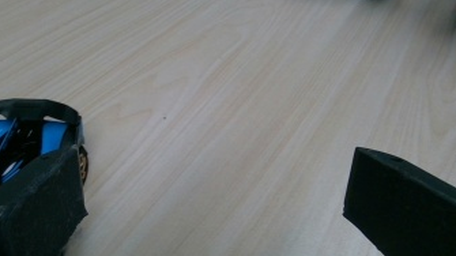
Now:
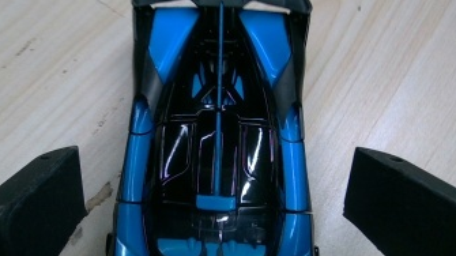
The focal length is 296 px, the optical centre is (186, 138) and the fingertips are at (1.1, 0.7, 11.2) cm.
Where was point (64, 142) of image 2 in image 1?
out of view
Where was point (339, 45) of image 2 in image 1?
[141, 145]
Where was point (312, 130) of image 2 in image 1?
[100, 210]
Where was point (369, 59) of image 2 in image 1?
[162, 155]
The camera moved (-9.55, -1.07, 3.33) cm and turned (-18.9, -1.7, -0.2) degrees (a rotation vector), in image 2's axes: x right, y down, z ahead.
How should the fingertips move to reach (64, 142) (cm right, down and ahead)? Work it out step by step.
Same point in image 1: out of view, so can't triangulate
Estimated depth ≈ 12.9 cm
Right of the camera = (x − centre x) × depth / focal length = (64 − 186) × 12.9 / 296 = -5.3 cm
Down from the camera = (y − centre y) × depth / focal length = (142 − 138) × 12.9 / 296 = 0.2 cm
Offset = (right, down, depth) − fingertips = (-5.3, 0.2, 12.9) − (1.1, 0.7, 11.2) = (-6.4, -0.5, 1.7) cm
Between the fingers? no
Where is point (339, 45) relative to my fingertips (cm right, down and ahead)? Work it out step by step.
Same point in image 1: (141, 145)
Lens distortion: small
Without the rotation = (141, 145) rotated by (18.9, 1.7, 0.2) degrees = (148, 44)
Shift in x = 148 − 339 = -191 px
Pixels from centre = 148 − 186 = -38 px
Depth = (focal length × move right − pixels from centre × move ahead) / shift = (296 × (-9.55) − (-38) × 3.33) / (-191) = (-2826.8 − (-126.54)) / (-191) = -2700.26 / (-191) = 14.1 cm
Right of the camera = (x − centre x) × depth / focal length = (339 − 186) × 14.1 / 296 = 7.3 cm
Down from the camera = (y − centre y) × depth / focal length = (45 − 138) × 14.1 / 296 = -4.4 cm
Offset = (right, down, depth) − fingertips = (7.3, -4.4, 14.1) − (1.1, 0.7, 11.2) = (6.2, -5.1, 2.9) cm
Between the fingers? no
